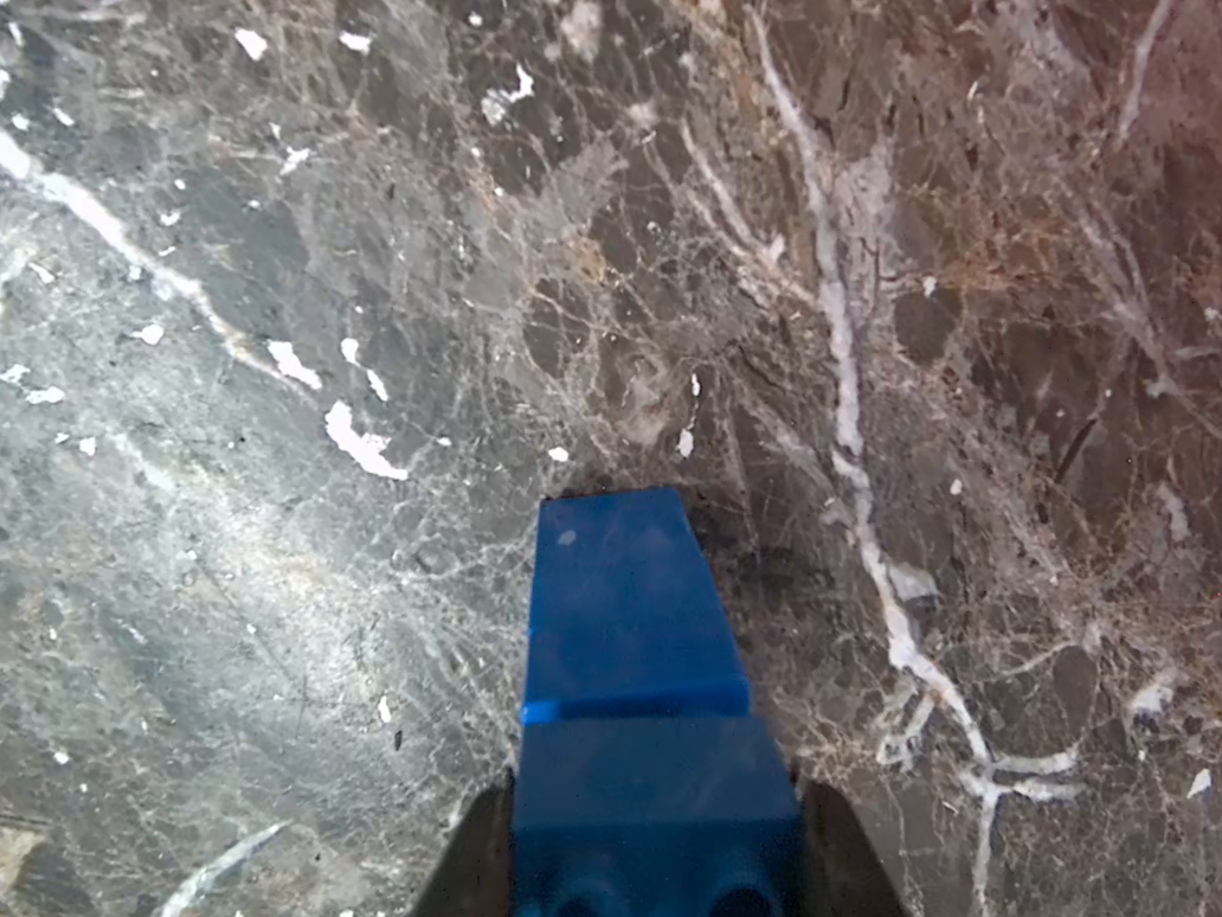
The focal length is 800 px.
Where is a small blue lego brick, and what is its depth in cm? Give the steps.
Pixel: (628, 619)
Endpoints: (530, 610), (719, 600)
Size in pixels = √((719 - 530)² + (610 - 600)²) = 189 px
Real size ≈ 3.2 cm
Depth = focal length · real size / size in pixels = 800 · 3.2 / 189 = 13.5 cm
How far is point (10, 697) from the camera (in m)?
0.179
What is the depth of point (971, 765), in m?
0.207
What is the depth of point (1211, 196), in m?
0.184
